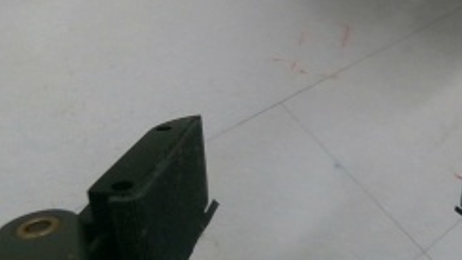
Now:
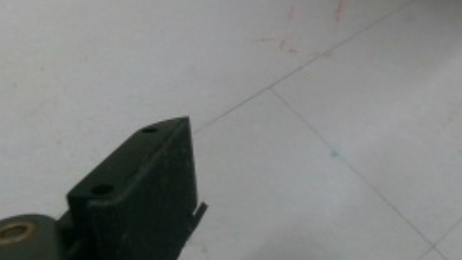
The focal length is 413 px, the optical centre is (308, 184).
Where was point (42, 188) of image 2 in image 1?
[67, 181]
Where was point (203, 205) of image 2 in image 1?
[214, 203]
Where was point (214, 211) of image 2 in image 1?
[226, 210]
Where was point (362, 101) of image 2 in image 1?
[364, 120]
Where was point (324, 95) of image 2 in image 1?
[330, 113]
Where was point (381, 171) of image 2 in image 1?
[379, 183]
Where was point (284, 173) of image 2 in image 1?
[291, 180]
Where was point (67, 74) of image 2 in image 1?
[94, 80]
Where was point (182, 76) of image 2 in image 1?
[201, 88]
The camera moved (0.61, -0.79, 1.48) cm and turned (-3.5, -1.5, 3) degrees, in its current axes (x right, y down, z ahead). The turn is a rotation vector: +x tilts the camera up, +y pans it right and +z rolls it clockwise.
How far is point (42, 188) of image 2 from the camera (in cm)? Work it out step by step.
Match in image 1: (67, 181)
Lens distortion: small
Without the rotation = (67, 181) rotated by (3.5, 1.5, -3) degrees = (80, 168)
Disparity in x = 80 − 42 = 38 px
Pixels from centre = 80 − 308 = -228 px
Depth = (focal length × move right − pixels from centre × move ahead) ÷ disparity = (413 × 0.61 − (-228) × 1.48) ÷ 38 = (251.93 − (-337.44)) ÷ 38 = 589.37 ÷ 38 = 15.5 cm
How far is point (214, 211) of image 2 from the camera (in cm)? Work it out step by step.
Match in image 1: (226, 210)
Lens distortion: small
Without the rotation = (226, 210) rotated by (3.5, 1.5, -3) degrees = (238, 189)
Disparity in x = 238 − 214 = 24 px
Pixels from centre = 238 − 308 = -70 px
Depth = (focal length × move right − pixels from centre × move ahead) ÷ disparity = (413 × 0.61 − (-70) × 1.48) ÷ 24 = (251.93 − (-103.6)) ÷ 24 = 355.53 ÷ 24 = 14.8 cm
